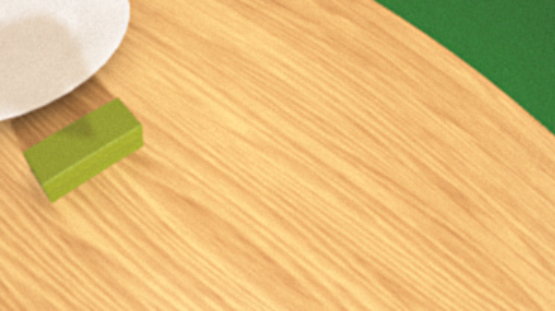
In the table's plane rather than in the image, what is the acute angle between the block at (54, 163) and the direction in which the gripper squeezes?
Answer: 42°
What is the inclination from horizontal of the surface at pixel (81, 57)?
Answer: 15°
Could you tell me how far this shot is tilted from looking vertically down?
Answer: 36°
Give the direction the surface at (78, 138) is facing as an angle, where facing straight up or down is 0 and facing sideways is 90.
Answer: 0°
